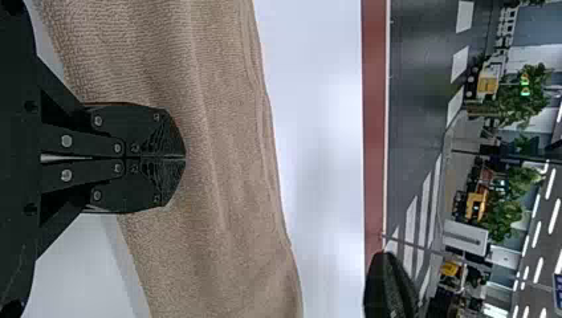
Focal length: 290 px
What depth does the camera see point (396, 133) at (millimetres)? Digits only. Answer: 3408
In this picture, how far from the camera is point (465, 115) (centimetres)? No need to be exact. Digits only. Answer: 738
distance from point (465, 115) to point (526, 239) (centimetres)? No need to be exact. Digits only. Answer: 531
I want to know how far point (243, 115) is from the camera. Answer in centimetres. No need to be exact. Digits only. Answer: 28
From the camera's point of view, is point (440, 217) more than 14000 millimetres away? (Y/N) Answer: N
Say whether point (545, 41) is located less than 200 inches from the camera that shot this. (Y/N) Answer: N
